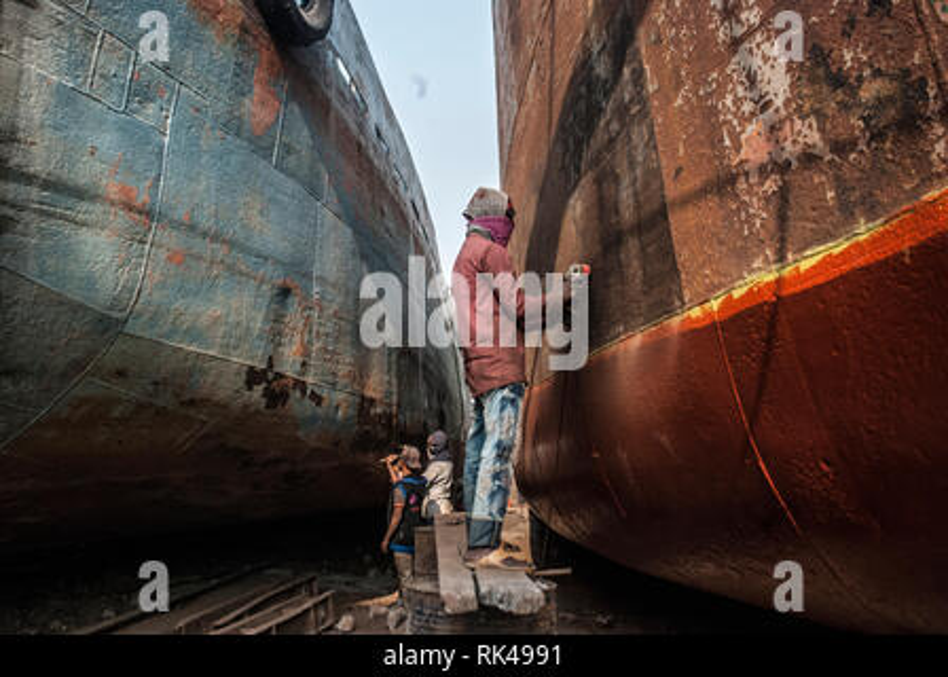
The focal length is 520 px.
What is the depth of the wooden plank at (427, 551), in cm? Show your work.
Opposite edges: (425, 525), (425, 576)
Actual span ≈ 20.1 cm
Span in the image = 576 - 525 = 51 px
Depth = focal length · actual span / span in the image = 520 · 20.1 / 51 = 204.9 cm
